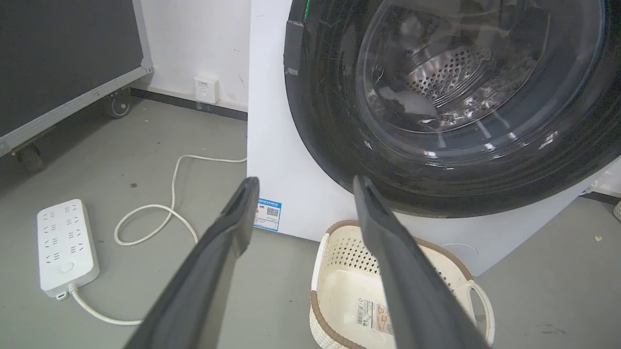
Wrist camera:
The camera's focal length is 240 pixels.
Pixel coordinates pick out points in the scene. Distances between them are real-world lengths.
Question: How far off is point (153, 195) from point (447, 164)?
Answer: 73 cm

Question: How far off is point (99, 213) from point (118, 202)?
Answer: 5 cm

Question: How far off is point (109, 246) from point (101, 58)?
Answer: 60 cm

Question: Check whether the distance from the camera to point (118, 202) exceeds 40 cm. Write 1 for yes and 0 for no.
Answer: 1

